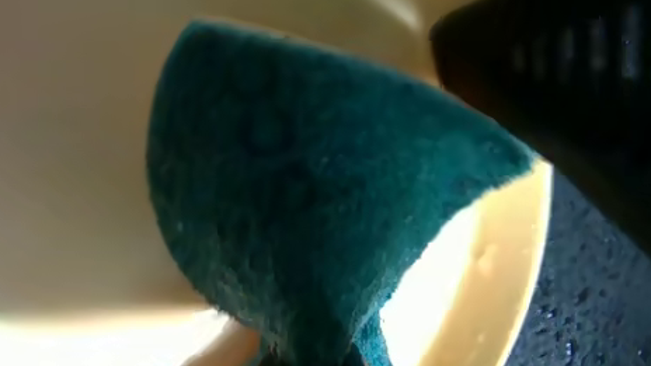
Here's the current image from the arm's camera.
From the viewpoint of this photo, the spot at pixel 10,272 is 0.088 meters away.
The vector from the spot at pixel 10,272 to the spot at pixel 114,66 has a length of 0.047 meters.
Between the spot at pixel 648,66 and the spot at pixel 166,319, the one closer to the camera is the spot at pixel 648,66.
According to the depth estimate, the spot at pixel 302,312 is 0.078 meters from the camera.
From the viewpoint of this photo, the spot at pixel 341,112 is 0.080 meters away.
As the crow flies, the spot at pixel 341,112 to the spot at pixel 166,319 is 0.061 meters.
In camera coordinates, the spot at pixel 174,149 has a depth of 0.084 meters.
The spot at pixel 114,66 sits 0.082 meters from the camera.
